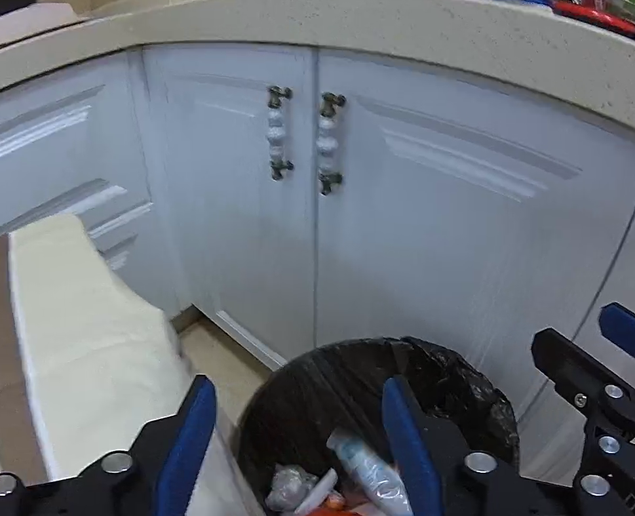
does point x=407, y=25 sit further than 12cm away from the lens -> Yes
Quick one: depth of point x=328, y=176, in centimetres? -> 44.3cm
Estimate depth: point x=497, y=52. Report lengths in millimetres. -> 252mm
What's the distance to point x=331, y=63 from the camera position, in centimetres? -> 38.9cm
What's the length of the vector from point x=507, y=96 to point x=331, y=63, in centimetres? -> 18.6cm
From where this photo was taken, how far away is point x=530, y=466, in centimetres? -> 43.7cm
